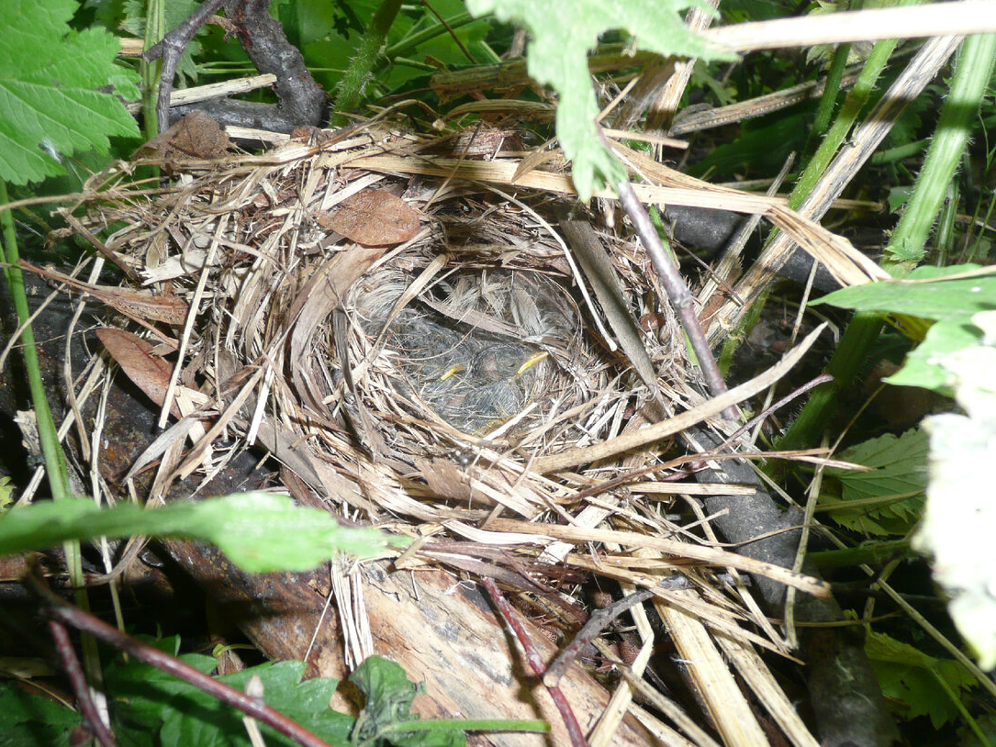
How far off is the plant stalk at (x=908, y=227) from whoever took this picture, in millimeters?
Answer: Approximately 167 mm
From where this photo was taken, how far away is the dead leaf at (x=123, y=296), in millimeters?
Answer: Approximately 184 mm
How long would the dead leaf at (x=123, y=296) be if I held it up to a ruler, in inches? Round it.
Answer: Approximately 2 in
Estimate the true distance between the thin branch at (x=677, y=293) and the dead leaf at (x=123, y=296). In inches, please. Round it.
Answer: Approximately 6 in
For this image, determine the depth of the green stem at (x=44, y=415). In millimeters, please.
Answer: Approximately 171 mm
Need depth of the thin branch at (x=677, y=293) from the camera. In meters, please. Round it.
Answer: Approximately 0.15 m
